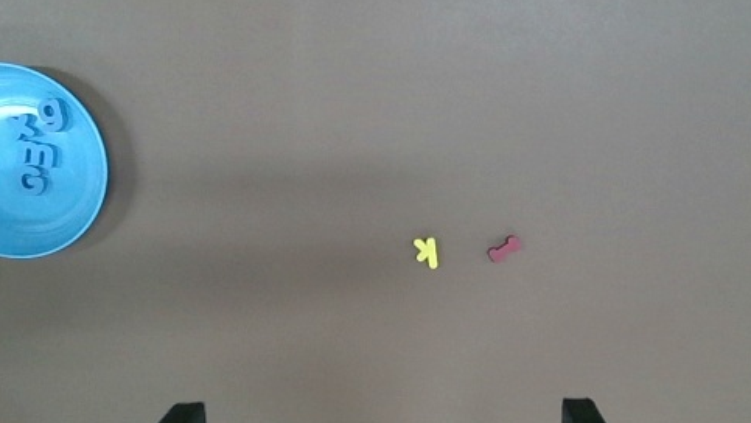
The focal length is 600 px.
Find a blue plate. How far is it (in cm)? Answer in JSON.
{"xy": [14, 154], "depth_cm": 61.2}
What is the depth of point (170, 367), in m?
0.670
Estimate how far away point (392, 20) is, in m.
0.593
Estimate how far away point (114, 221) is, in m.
0.636
